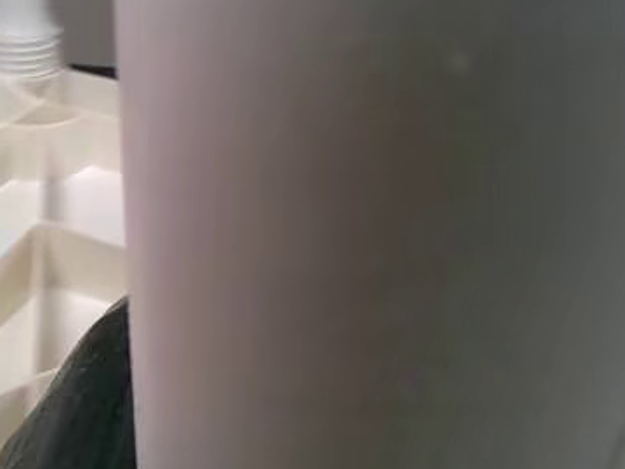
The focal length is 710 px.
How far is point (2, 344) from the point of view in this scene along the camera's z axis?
249 mm

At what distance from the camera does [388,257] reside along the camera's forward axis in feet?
0.163

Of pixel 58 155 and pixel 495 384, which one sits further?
pixel 58 155

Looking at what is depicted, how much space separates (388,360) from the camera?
0.173 ft

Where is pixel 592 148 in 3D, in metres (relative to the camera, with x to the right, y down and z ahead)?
(0.018, -0.006, 0.048)

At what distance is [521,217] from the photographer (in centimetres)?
4.9

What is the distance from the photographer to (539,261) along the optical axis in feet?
0.167

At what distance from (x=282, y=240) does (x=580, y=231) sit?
0.82 inches

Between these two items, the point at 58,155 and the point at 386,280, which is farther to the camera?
the point at 58,155

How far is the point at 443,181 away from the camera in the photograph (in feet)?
0.157

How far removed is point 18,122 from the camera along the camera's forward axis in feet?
1.194

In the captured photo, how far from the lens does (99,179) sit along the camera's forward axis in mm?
350

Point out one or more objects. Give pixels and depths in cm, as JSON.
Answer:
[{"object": "shaft", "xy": [398, 230], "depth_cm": 4.9}]

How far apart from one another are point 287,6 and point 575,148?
0.021 meters

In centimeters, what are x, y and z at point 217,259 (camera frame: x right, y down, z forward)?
(-0.7, 0.2, 5.2)

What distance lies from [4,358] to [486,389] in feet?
0.748
